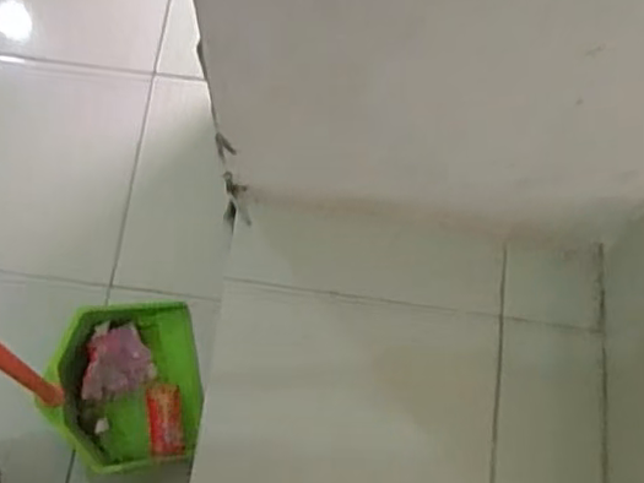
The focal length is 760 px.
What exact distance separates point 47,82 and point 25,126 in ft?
0.318

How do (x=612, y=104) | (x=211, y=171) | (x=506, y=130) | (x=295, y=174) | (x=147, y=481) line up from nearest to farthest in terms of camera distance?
(x=612, y=104), (x=506, y=130), (x=295, y=174), (x=147, y=481), (x=211, y=171)

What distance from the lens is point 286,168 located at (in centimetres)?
101.4

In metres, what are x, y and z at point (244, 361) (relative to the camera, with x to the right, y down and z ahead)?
(-0.110, 0.169, 1.071)

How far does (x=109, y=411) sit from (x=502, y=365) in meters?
0.595

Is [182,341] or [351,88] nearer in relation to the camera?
[351,88]

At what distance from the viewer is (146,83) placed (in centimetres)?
139.4

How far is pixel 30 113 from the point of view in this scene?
144.0 cm

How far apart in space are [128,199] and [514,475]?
847 millimetres

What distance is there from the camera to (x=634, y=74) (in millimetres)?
688

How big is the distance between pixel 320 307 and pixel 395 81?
419 mm

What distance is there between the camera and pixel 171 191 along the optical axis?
4.660 feet

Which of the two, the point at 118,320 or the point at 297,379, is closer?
the point at 297,379

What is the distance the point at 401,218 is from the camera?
1085 millimetres

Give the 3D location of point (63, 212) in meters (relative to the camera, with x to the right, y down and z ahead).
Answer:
(-0.501, -0.056, 1.451)

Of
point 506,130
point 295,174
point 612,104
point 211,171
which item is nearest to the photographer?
point 612,104

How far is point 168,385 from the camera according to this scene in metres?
1.170

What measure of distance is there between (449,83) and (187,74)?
0.747m

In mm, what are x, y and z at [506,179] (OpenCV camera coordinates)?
(230, -77, 958)

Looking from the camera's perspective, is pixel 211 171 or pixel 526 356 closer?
pixel 526 356

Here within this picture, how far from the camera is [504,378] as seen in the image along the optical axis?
106.1 centimetres

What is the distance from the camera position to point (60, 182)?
57.10 inches

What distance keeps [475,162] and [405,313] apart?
0.886ft
